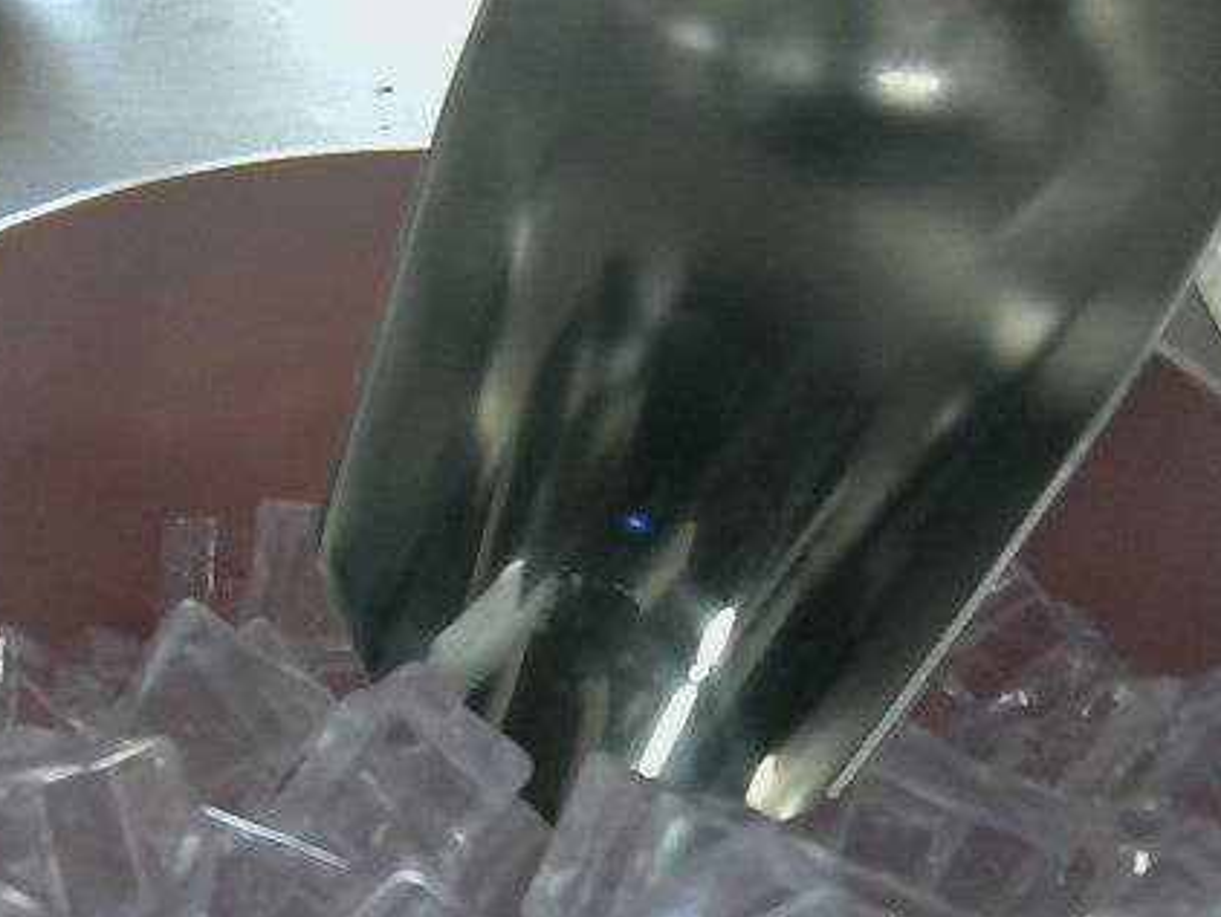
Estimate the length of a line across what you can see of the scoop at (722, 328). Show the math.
Real size ≈ 8.6 cm
Edge pixels: (405, 231), (1088, 441)
Size in the image = sqrt((1088 - 405)^2 + (441 - 231)^2) = 715 px
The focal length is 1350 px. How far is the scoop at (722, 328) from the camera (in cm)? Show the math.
Depth = focal length * real size / size in the image = 1350 * 8.6 / 715 = 16.2 cm
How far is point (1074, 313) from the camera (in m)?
0.166
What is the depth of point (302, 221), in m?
0.232
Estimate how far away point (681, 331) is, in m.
0.162
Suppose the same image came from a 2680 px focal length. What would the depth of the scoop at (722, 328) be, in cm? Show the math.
Depth = focal length * real size / size in the image = 2680 * 8.6 / 715 = 32.2 cm
